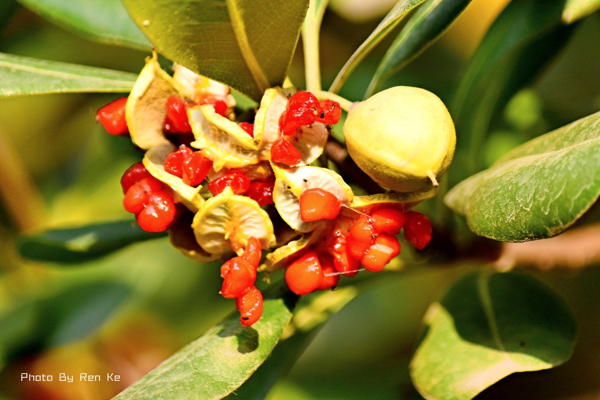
how long is the cluster of red seed seen at <352, 241> actually, not in the image
I need it in cm. -> 1.7
width of the pale yellow fruit, in cm? -> 1.2
